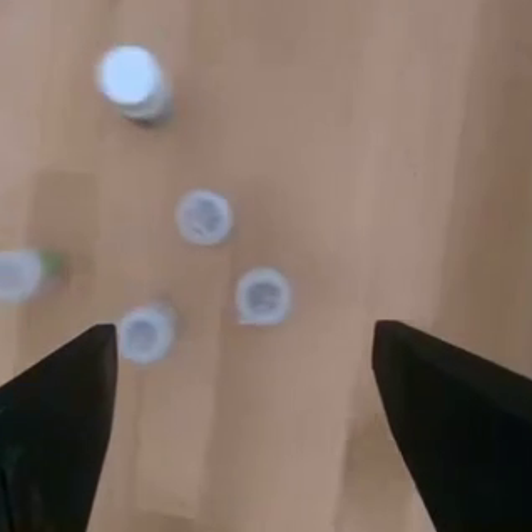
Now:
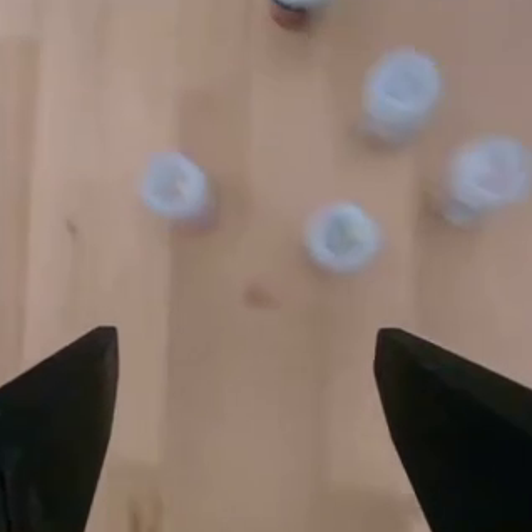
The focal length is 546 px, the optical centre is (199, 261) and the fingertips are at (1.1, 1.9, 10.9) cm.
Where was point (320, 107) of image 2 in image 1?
[158, 199]
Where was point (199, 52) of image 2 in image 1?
[59, 134]
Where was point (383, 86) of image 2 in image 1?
[188, 215]
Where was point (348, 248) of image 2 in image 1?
[148, 344]
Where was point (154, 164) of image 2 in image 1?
out of view
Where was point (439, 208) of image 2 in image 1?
[234, 312]
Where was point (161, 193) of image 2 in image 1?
out of view
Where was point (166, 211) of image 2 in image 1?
[3, 295]
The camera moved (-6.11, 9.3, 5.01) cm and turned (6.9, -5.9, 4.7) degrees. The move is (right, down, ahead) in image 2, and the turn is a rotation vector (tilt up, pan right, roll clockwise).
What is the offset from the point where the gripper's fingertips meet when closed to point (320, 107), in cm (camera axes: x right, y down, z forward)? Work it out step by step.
Same point in image 1: (158, 199)
Lens distortion: small
With the camera's turn undone = (158, 199) rotated by (-6.9, 5.9, -4.7) degrees = (212, 266)
Parallax in y = 266 - 107 = 159 px
Pixels from centre = 266 - 261 = 5 px
Depth = (focal length * move down - pixels from centre * move ahead) / parallax = (546 * 9.3 - 5 * 5.01) / 159 = (5077.8 - 25.05) / 159 = 5052.75 / 159 = 31.8 cm
Right of the camera = (x - centre x) * depth / focal length = (320 - 199) * 31.8 / 546 = 7.0 cm
Down from the camera = (y - centre y) * depth / focal length = (107 - 261) * 31.8 / 546 = -9.0 cm
From the fingertips = (right, down, depth) - fingertips = (7.0, -9.0, 31.8) - (1.1, 1.9, 10.9) = (5.9, -10.9, 20.9) cm
Between the fingers? no
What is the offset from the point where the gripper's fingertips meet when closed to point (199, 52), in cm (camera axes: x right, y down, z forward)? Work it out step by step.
Same point in image 1: (59, 134)
Lens distortion: small
With the camera's turn undone = (59, 134) rotated by (-6.9, 5.9, -4.7) degrees = (113, 213)
Parallax in y = 213 - 52 = 161 px
Pixels from centre = 213 - 261 = -48 px
Depth = (focal length * move down - pixels from centre * move ahead) / parallax = (546 * 9.3 - (-48) * 5.01) / 161 = (5077.8 - (-240.48)) / 161 = 5318.28 / 161 = 33.0 cm
Right of the camera = (x - centre x) * depth / focal length = (199 - 199) * 33.0 / 546 = 0.0 cm
Down from the camera = (y - centre y) * depth / focal length = (52 - 261) * 33.0 / 546 = -12.6 cm
From the fingertips = (right, down, depth) - fingertips = (0.0, -12.6, 33.0) - (1.1, 1.9, 10.9) = (-1.1, -14.5, 22.1) cm
Between the fingers? no
